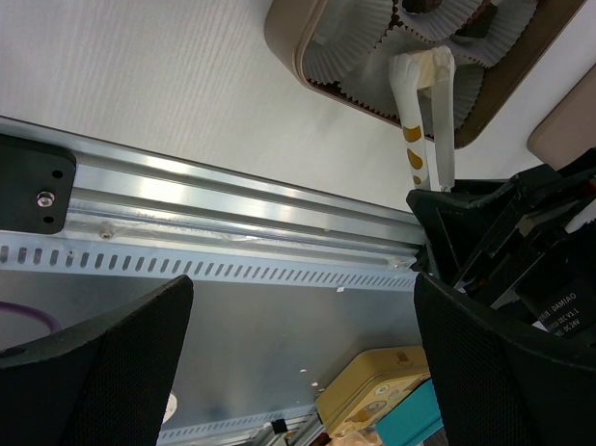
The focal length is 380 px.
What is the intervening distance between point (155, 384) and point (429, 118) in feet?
0.879

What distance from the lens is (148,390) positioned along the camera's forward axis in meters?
0.108

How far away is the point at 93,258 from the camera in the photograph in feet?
1.031

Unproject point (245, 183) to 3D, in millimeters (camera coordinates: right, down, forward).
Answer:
(-45, -34, 324)

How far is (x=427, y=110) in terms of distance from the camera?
0.289m

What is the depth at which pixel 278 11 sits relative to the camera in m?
0.232

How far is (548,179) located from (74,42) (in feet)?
0.849

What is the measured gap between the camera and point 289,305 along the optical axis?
0.474 m

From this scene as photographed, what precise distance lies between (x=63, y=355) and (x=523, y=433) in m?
0.090

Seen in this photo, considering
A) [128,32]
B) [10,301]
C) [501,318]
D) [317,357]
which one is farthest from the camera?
[317,357]

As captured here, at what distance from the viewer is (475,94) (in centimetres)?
31.3

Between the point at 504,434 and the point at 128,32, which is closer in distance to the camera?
the point at 504,434

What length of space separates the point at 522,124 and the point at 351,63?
0.876 feet

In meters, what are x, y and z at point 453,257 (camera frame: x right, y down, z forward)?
(0.103, 0.023, 0.247)

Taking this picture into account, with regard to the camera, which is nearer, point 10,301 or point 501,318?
point 501,318

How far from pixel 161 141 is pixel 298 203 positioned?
14.2cm

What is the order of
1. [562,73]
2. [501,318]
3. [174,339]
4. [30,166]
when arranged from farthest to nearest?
[562,73] → [30,166] → [174,339] → [501,318]

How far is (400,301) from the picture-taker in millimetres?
581

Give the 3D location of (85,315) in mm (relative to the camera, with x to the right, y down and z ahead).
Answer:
(-201, 87, 354)

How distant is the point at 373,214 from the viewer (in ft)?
1.373

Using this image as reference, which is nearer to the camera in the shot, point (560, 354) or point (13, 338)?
point (560, 354)

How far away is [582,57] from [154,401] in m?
0.481

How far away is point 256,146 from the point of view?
306mm
